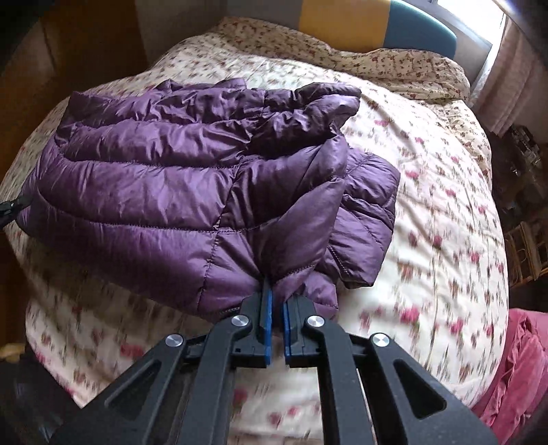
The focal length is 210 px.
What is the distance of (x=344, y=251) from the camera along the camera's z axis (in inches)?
5.23

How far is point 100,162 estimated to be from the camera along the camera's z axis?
0.13m

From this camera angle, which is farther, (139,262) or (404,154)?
(404,154)

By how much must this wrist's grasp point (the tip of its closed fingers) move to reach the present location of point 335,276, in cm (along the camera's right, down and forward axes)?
(3.9, -0.6, 0.1)

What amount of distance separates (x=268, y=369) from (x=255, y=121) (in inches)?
8.35

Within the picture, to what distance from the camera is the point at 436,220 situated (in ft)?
0.76

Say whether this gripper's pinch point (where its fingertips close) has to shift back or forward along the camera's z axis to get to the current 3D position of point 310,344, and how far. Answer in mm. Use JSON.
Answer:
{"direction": "back", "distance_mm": 60}

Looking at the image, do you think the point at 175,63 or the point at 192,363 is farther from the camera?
the point at 175,63

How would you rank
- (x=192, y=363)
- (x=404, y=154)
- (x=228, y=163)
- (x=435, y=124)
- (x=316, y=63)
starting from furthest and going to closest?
1. (x=316, y=63)
2. (x=435, y=124)
3. (x=404, y=154)
4. (x=228, y=163)
5. (x=192, y=363)

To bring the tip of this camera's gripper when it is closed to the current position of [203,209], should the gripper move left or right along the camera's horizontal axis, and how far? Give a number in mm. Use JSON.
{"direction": "left", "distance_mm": 45}

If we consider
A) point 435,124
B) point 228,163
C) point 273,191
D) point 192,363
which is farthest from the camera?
point 435,124

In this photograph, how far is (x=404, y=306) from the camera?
17.8 centimetres

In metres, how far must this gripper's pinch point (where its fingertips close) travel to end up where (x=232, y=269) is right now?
0.03

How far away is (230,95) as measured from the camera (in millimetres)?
167

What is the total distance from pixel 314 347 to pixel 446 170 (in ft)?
1.31

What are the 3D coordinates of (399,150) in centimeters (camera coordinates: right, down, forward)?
(20.9, -13.0, 28.5)

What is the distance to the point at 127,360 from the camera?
0.453 feet

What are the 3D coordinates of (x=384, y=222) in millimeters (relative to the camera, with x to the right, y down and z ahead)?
(92, -5, 158)

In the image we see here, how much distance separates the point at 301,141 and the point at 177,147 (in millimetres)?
95

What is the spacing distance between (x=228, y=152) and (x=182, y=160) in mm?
37

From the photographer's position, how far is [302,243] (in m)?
0.11

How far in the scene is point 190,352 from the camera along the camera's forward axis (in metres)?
0.06

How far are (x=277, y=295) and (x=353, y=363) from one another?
2.04 inches

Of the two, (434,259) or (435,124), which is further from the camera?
(435,124)

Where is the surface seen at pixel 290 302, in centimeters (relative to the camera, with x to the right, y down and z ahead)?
(0.8, 3.4, 9.4)

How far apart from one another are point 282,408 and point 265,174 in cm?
19.3

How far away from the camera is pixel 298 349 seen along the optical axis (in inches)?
2.64
